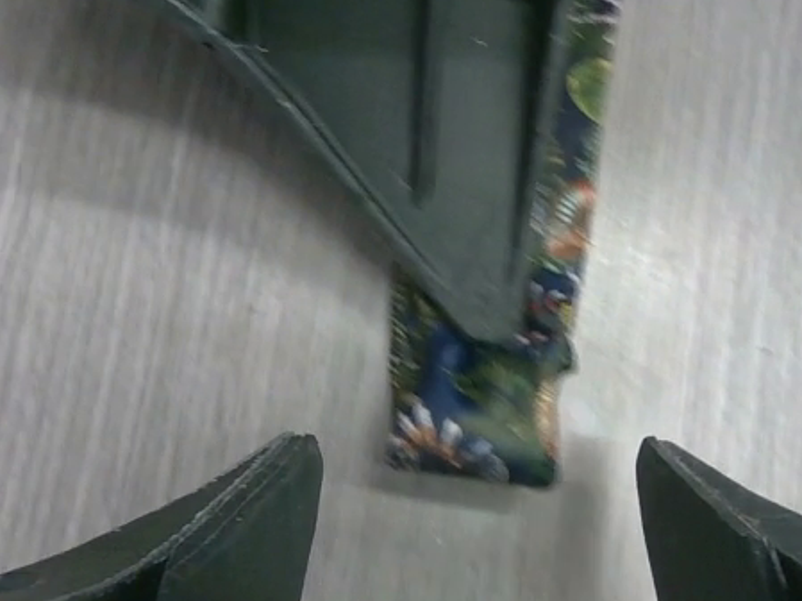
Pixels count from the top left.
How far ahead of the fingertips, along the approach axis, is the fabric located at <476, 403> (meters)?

Still 0.016m.

